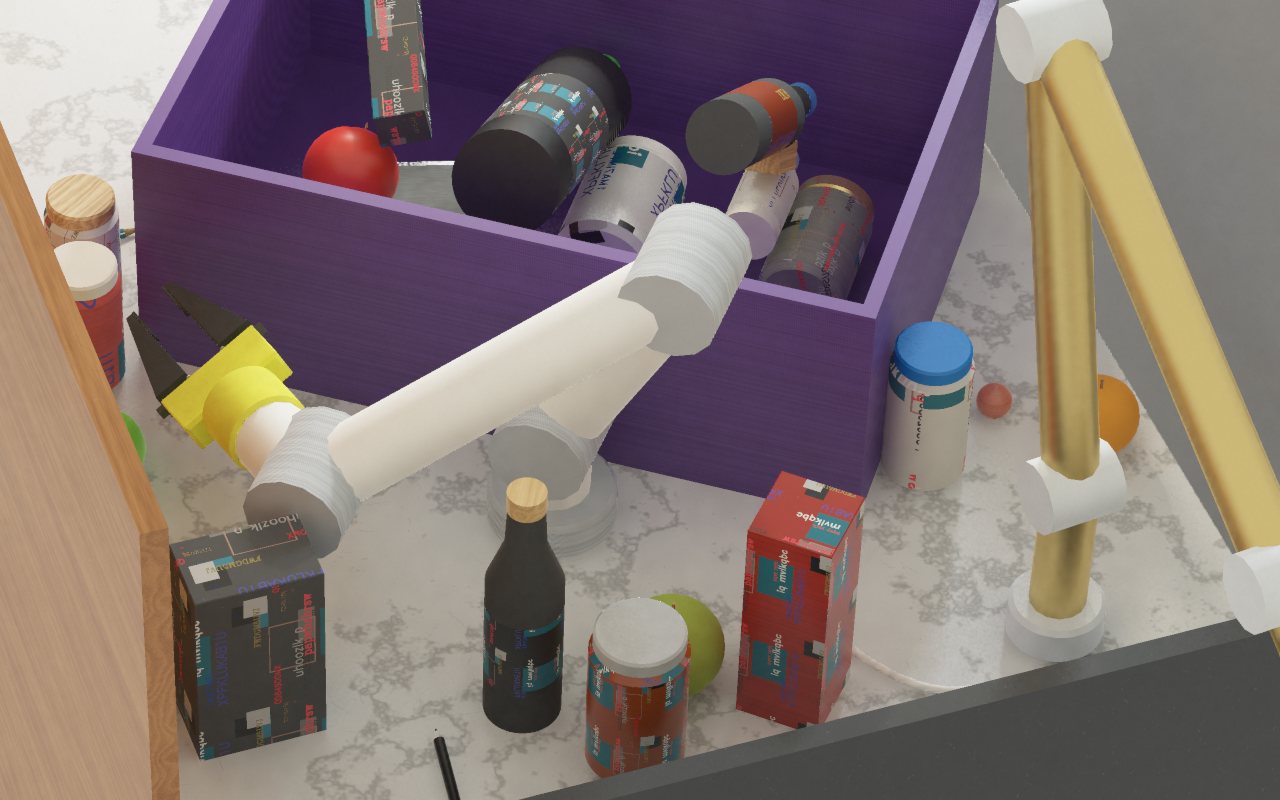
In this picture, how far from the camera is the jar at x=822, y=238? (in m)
4.36 m
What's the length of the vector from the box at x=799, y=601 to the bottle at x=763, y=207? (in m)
0.47 m
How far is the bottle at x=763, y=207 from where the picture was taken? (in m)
4.34 m
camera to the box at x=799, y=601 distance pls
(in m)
3.98 m
